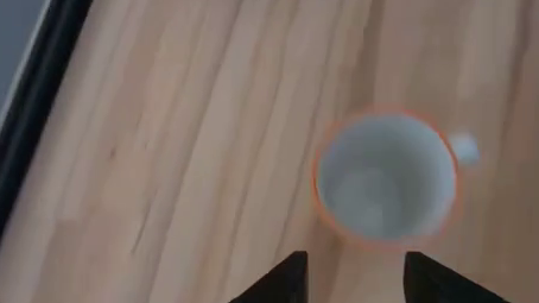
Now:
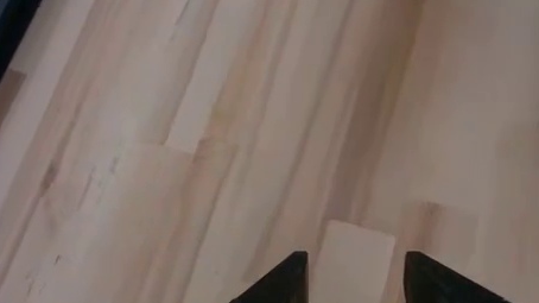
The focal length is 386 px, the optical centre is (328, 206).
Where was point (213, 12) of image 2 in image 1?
[159, 241]
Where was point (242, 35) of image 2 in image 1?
[186, 265]
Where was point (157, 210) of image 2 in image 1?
out of view
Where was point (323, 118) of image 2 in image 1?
out of view
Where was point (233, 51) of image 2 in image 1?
[178, 282]
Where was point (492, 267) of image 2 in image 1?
out of view
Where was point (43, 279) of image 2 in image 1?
out of view
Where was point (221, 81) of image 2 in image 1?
out of view
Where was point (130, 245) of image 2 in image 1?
out of view
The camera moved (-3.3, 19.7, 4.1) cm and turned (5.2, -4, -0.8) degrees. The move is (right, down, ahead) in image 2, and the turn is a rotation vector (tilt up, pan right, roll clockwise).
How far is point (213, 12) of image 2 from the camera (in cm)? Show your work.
Same point in image 1: (159, 241)
Lens distortion: small
Corrected for the turn = (159, 241) rotated by (-5.2, 4, 0.8) degrees = (188, 273)
Parallax in y = 273 − 12 = 261 px
Pixels from centre = 273 − 206 = 67 px
Depth = (focal length × move down − pixels from centre × move ahead) / parallax = (386 × 19.7 − 67 × 4.1) / 261 = (7604.2 − 274.7) / 261 = 7329.5 / 261 = 28.1 cm
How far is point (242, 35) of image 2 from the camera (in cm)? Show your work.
Same point in image 1: (186, 265)
Lens distortion: small
Corrected for the turn = (186, 265) rotated by (-5.2, 4, 0.8) degrees = (213, 298)
Parallax in y = 298 − 35 = 263 px
Pixels from centre = 298 − 206 = 92 px
Depth = (focal length × move down − pixels from centre × move ahead) / parallax = (386 × 19.7 − 92 × 4.1) / 263 = (7604.2 − 377.2) / 263 = 7227 / 263 = 27.5 cm
